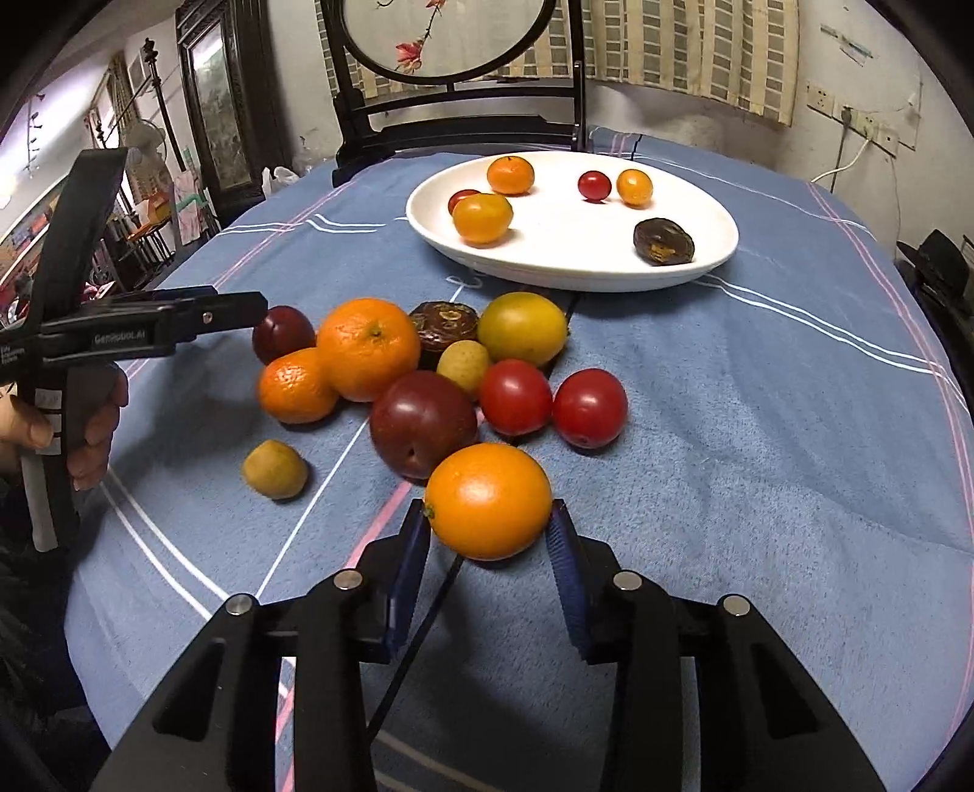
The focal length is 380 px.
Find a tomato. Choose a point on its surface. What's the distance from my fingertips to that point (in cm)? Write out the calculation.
Where the fingertips would meet: pixel (492, 517), depth ≈ 12.9 cm
Tomato: pixel (590, 408), depth ≈ 13.7 cm
Forward = object depth − fingertip depth = 13.7 − 12.9 = 0.8 cm
Right of the fingertips ≈ 3.7 cm
Down from the fingertips ≈ -3.9 cm
Straight-line distance = √(forward² + right² + down²) = √(0.8² + 3.7² + (-3.9)²) = 5.4 cm
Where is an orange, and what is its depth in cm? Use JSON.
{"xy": [488, 496], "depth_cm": 10.2}
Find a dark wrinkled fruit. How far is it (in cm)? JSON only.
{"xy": [661, 240], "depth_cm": 20.3}
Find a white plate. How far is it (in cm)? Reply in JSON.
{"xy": [563, 240], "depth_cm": 24.8}
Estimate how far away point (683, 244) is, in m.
0.204
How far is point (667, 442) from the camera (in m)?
0.147
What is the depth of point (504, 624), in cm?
11.3
